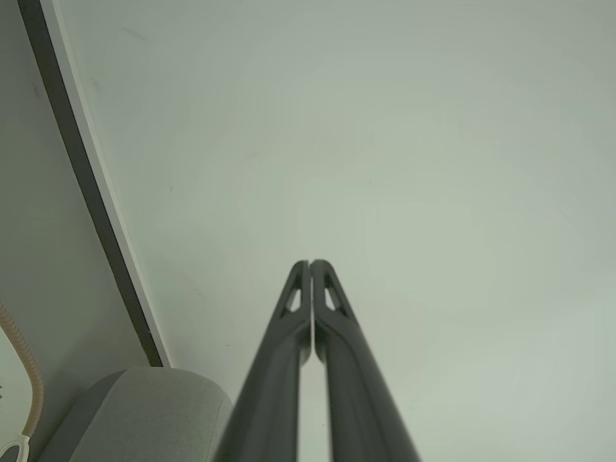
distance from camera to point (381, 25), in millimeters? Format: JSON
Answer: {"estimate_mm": 519}
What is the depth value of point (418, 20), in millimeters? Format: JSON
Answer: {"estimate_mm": 513}
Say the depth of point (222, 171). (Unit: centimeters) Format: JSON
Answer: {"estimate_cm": 64.5}
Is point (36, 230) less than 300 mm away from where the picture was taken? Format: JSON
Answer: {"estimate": false}
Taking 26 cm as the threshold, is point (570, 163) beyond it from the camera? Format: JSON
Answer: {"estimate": true}
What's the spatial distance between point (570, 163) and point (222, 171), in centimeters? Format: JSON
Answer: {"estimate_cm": 69.2}
